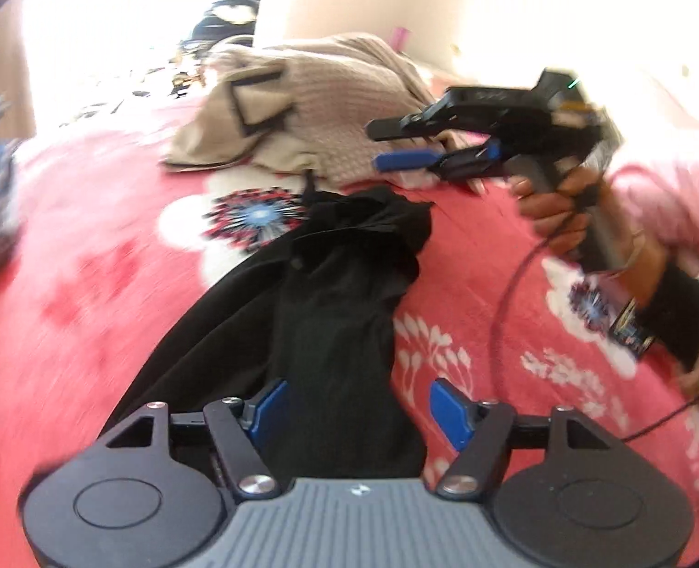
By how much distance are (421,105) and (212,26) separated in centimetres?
181.6

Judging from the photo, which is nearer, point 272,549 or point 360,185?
point 272,549

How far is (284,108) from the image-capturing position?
442 mm

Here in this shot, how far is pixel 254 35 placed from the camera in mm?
1526

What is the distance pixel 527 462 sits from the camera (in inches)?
8.90

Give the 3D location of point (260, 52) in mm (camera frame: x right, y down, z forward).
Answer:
(-157, -406, 485)

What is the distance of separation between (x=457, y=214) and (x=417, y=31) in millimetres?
1768

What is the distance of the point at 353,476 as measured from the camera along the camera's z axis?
200 mm

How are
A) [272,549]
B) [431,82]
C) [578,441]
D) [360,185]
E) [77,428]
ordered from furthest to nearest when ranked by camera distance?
[431,82] > [360,185] > [77,428] > [578,441] > [272,549]

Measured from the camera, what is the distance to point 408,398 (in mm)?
259

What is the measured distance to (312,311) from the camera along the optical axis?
0.960ft

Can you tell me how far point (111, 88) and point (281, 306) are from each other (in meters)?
2.57

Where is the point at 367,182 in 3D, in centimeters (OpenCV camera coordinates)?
(2.7, -15.3, 49.9)

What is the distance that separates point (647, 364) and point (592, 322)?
13.4 cm

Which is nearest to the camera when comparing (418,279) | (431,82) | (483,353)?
(483,353)

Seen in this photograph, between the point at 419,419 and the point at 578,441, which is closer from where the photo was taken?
the point at 578,441

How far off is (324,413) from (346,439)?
2.4cm

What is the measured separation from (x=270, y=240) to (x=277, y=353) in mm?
152

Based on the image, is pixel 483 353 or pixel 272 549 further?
pixel 483 353

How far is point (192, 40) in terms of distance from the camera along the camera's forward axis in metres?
1.48

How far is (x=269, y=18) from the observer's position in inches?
54.10

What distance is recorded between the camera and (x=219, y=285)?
0.29 m

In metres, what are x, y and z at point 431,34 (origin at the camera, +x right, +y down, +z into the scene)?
(0.450, -1.432, 1.532)
